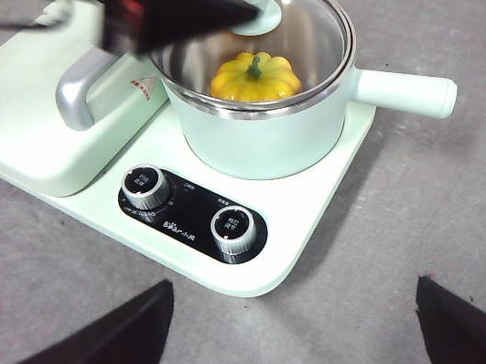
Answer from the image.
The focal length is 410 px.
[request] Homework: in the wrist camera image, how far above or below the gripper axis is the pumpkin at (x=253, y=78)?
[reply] 37 mm up
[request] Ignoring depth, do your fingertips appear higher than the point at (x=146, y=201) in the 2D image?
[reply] no
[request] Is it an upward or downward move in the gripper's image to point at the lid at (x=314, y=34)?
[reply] up
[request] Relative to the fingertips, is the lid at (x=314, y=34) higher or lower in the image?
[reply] higher
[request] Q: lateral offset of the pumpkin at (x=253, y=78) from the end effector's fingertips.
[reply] 35 mm to the left
